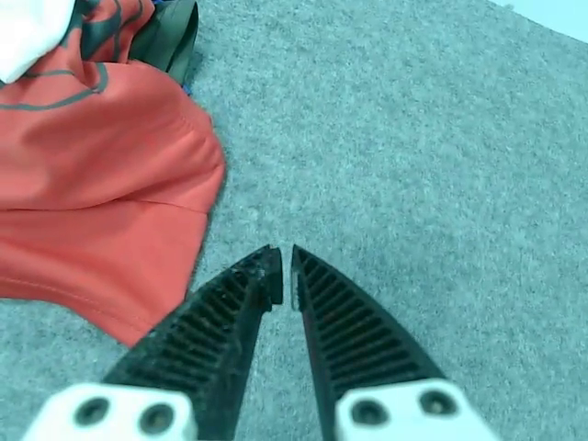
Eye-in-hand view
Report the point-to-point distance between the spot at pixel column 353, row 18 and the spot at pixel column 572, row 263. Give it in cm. about 30.4 centimetres
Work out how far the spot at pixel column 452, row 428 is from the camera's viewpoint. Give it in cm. about 7.1 centimetres
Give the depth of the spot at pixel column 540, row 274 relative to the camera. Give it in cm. about 36.7 centimetres
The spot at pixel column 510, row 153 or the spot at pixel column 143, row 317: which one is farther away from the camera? the spot at pixel column 510, row 153
